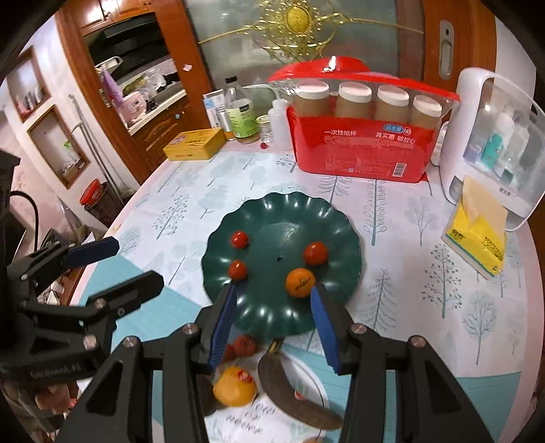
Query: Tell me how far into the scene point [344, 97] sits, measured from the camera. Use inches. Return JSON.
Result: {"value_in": 10.2}
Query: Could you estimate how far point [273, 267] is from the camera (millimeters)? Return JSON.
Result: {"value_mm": 312}
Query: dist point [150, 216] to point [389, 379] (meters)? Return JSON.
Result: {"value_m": 0.571}
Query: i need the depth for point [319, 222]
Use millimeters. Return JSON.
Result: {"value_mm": 336}
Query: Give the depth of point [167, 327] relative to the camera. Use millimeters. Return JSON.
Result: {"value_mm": 286}
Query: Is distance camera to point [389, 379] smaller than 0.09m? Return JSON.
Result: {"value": false}
